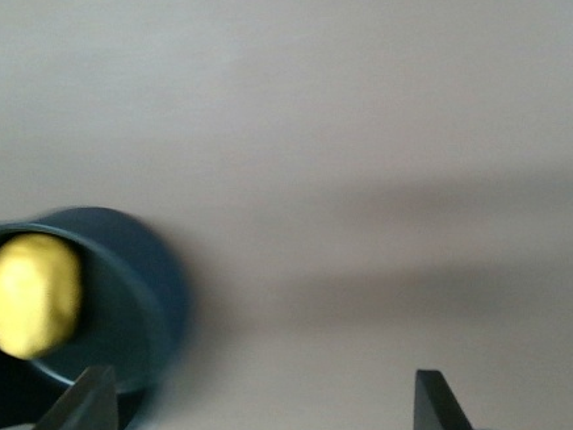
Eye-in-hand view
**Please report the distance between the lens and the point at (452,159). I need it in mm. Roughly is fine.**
361

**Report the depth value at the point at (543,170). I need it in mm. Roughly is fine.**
356

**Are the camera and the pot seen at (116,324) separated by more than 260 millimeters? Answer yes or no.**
yes

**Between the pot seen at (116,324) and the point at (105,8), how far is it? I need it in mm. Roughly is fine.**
235

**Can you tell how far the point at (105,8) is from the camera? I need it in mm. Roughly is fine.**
367

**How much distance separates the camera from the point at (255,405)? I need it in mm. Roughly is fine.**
413

